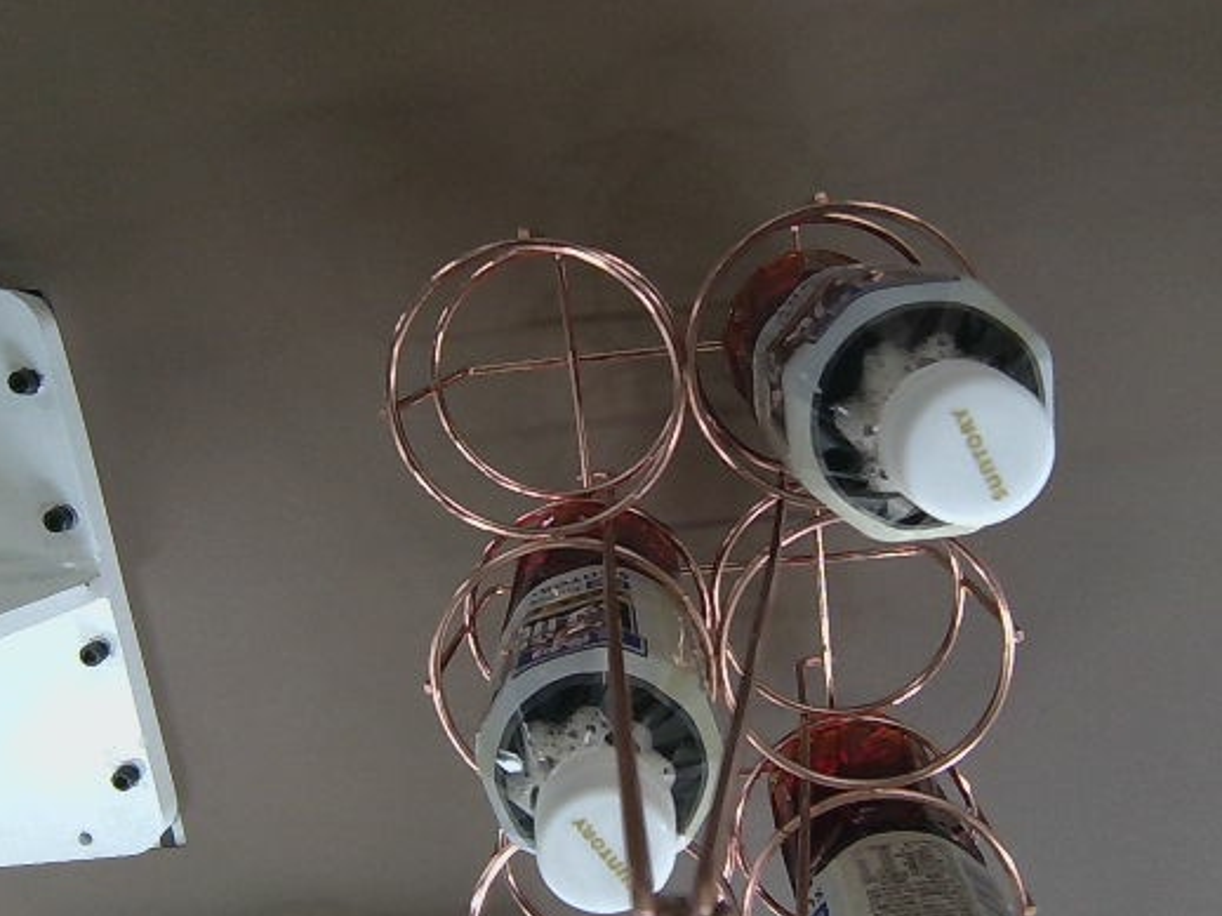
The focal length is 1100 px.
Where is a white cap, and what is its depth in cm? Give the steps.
Position in the image: (964, 434)
Opposite edges: (894, 395), (1037, 490)
Span in pixels = √((1037 − 894)² + (490 − 395)²) = 172 px
Actual span ≈ 3.8 cm
Distance = focal length × actual span / span in pixels = 1100 × 3.8 / 172 = 24.3 cm
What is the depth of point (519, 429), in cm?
46.3
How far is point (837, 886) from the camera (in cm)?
34.1
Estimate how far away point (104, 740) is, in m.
0.502
